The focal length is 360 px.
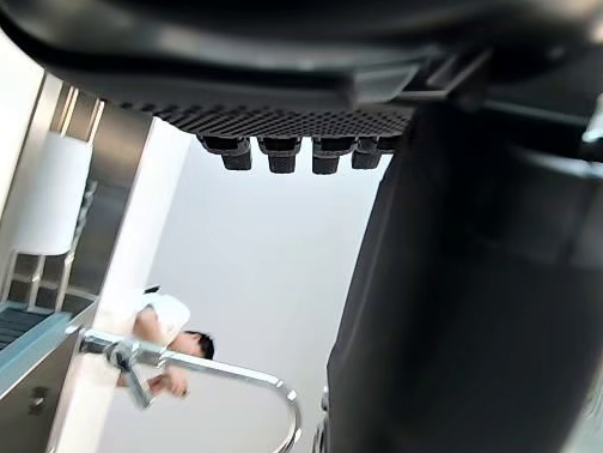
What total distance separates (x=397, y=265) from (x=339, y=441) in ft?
0.15

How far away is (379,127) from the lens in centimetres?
7.2

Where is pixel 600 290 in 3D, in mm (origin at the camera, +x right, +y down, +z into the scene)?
(39, 8, 47)

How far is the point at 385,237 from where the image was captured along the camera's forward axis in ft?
0.20

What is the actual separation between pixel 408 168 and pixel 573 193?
0.02 m

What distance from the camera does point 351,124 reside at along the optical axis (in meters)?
0.07

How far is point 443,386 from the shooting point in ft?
0.18

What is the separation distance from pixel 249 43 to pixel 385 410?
0.06 meters

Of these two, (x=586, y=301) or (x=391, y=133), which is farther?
(x=391, y=133)

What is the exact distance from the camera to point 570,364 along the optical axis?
51mm

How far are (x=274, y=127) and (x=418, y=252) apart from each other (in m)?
0.04

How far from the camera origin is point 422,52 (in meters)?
0.04

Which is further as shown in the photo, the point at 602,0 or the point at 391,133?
the point at 391,133

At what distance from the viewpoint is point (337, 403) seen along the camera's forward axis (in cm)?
7.6

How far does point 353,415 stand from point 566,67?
67 mm

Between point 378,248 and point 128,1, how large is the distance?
51 mm

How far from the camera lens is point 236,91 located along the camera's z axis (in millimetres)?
52

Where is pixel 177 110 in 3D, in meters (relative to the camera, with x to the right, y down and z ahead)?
(-0.023, -0.022, 0.066)

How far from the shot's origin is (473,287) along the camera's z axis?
0.05 meters

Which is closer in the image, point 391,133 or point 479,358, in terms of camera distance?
point 479,358

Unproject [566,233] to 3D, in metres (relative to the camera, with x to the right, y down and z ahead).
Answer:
(0.033, 0.001, 0.046)
